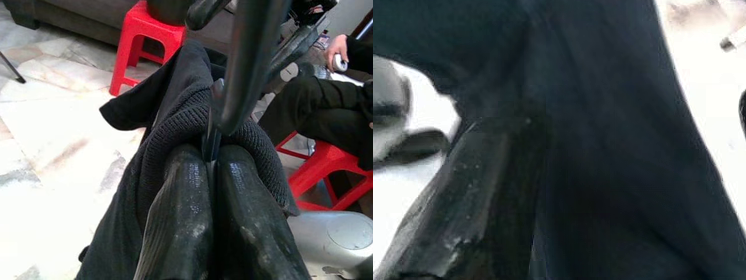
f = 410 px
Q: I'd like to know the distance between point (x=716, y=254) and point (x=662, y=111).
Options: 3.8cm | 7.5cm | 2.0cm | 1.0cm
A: 3.8cm
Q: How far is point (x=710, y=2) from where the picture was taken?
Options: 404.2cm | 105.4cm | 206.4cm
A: 105.4cm
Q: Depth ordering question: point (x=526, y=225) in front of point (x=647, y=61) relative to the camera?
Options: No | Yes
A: Yes
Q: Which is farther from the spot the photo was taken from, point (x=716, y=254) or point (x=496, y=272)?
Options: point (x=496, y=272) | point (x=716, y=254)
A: point (x=716, y=254)
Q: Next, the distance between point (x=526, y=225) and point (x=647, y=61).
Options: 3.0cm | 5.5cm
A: 5.5cm
